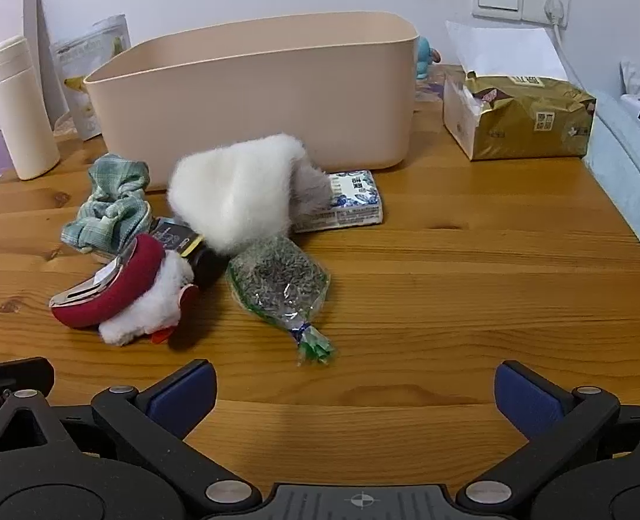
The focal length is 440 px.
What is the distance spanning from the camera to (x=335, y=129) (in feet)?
1.094

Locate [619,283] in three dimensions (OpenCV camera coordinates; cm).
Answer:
(19.7, 1.6, 24.3)

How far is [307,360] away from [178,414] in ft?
0.414

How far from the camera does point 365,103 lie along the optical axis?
1.049ft

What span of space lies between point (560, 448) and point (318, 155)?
0.313 m

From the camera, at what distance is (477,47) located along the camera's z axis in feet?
1.285

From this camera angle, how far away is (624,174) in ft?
1.200

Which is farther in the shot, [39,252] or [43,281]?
[39,252]

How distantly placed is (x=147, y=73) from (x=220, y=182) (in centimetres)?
11.7

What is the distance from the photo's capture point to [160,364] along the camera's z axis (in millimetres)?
231

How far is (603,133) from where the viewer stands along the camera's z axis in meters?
0.401

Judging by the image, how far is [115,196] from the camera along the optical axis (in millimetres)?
307

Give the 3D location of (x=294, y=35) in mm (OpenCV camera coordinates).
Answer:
(-33, -254, 455)

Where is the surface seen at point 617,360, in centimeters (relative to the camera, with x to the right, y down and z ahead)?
(16.3, 5.6, 19.8)

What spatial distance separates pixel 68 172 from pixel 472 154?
17.52 inches

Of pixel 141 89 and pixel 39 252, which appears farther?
pixel 39 252

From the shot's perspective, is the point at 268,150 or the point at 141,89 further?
the point at 141,89

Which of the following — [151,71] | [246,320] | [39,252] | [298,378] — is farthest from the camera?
[39,252]

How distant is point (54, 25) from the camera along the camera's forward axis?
639 millimetres

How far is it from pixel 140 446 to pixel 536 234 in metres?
0.295

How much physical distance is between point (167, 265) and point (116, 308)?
3.8 centimetres

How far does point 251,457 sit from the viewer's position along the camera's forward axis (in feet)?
0.608

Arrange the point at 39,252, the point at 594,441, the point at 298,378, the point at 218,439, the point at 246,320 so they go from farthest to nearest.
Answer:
the point at 39,252 > the point at 246,320 > the point at 298,378 > the point at 218,439 > the point at 594,441
